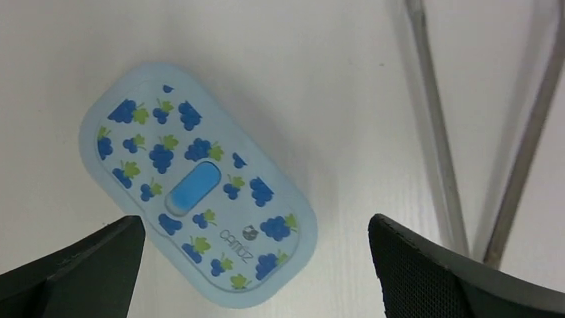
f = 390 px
Find the closed lunch box and give the pixel.
(197, 196)
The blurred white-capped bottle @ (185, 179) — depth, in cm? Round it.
Blurred white-capped bottle not visible
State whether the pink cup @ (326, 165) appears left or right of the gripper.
Not in frame
